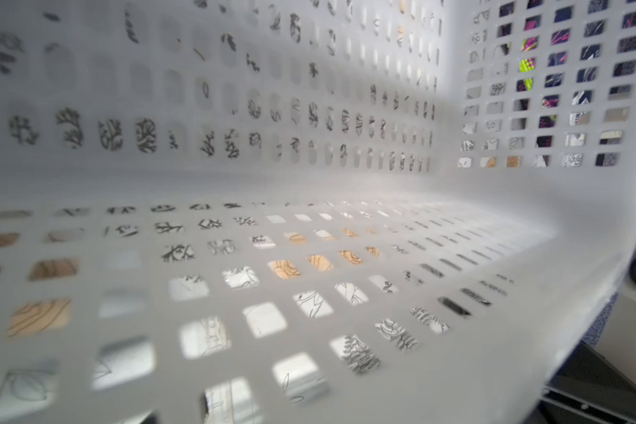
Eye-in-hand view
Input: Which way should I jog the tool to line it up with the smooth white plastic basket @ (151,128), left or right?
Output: Left.
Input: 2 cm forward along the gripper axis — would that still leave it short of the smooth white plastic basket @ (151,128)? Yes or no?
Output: Yes.
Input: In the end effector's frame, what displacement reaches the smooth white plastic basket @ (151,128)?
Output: Left: 6.3 cm, up: 7.8 cm, forward: 3.7 cm.
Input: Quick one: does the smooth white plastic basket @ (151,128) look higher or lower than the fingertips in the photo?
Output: Higher.
